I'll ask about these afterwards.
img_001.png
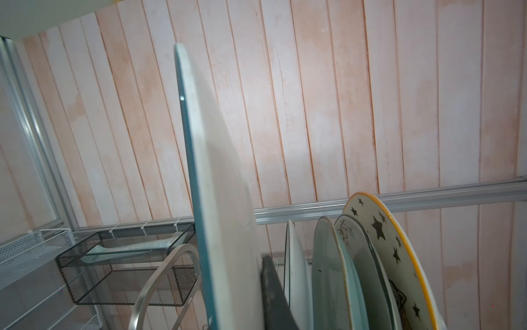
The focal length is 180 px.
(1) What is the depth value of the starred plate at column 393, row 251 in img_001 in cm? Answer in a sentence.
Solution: The camera sees the starred plate at column 393, row 251 in img_001 at a depth of 16.8 centimeters.
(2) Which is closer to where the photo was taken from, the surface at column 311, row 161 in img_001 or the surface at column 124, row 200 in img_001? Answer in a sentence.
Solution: Checking the surface at column 311, row 161 in img_001 against the surface at column 124, row 200 in img_001, the one with less depth is the surface at column 311, row 161 in img_001.
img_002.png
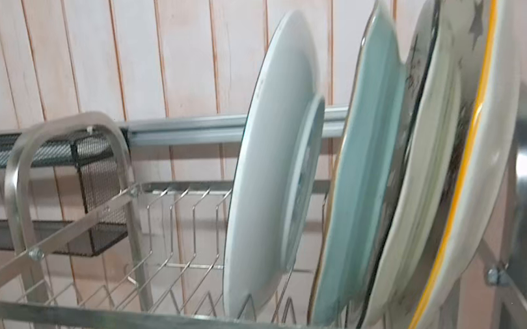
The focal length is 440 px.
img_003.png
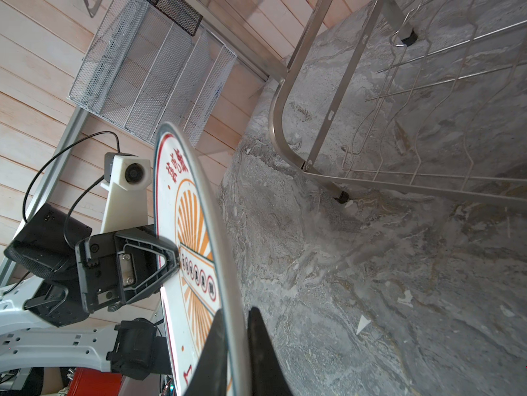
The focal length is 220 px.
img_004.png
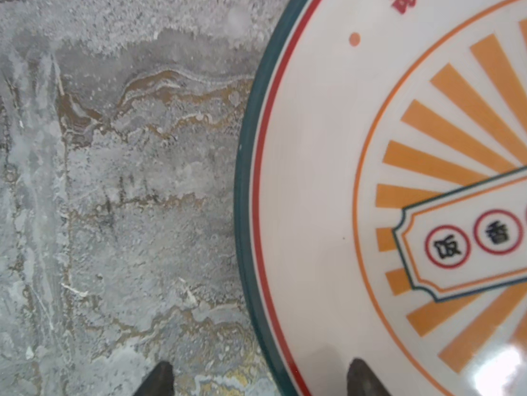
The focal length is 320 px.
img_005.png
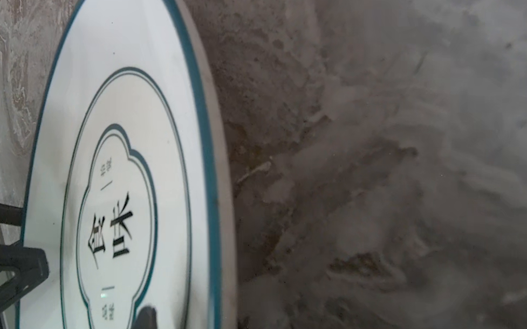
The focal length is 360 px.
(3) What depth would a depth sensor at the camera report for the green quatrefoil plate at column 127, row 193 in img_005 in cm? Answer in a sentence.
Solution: The camera sees the green quatrefoil plate at column 127, row 193 in img_005 at a depth of 14.7 centimeters.
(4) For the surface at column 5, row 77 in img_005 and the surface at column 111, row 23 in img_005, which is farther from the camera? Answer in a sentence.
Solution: Seen from the camera, of the surface at column 5, row 77 in img_005 and the surface at column 111, row 23 in img_005 the further one is the surface at column 5, row 77 in img_005.
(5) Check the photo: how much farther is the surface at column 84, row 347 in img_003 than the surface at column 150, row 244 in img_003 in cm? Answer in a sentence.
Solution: Along the depth axis, the surface at column 84, row 347 in img_003 lies beyond the surface at column 150, row 244 in img_003 by 16.9 centimeters.
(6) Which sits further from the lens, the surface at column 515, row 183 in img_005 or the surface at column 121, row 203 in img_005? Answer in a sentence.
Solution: Between the surface at column 121, row 203 in img_005 and the surface at column 515, row 183 in img_005, the one lying at greater depth is the surface at column 121, row 203 in img_005.
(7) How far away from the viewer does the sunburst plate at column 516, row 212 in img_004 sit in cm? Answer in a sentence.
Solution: The sunburst plate at column 516, row 212 in img_004 lies at roughly 9.8 centimeters from the camera.
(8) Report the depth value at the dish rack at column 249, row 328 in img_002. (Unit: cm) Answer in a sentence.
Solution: The dish rack at column 249, row 328 in img_002 lies at roughly 20.5 centimeters from the camera.
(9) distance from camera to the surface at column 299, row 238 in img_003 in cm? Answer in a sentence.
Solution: From where the picture was taken, the surface at column 299, row 238 in img_003 is about 35.8 centimeters away.
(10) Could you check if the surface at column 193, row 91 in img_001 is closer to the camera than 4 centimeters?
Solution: no
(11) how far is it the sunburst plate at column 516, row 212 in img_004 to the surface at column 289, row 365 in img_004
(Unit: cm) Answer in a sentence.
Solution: Between the sunburst plate at column 516, row 212 in img_004 and the surface at column 289, row 365 in img_004, the distance is 8.4 centimeters.
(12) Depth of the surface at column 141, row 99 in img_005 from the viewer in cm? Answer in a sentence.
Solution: In camera coordinates, the surface at column 141, row 99 in img_005 has a depth of 13.4 centimeters.
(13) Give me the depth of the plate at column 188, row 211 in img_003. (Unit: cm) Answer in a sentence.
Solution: The plate at column 188, row 211 in img_003 is at a depth of 15.8 centimeters.
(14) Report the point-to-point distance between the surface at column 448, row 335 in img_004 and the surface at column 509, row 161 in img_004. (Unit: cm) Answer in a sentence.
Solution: Measured point to point, the surface at column 448, row 335 in img_004 and the surface at column 509, row 161 in img_004 are 5.5 centimeters apart.
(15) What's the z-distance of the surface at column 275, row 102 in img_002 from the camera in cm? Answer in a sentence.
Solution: The range from the camera to the surface at column 275, row 102 in img_002 is 24.9 centimeters.
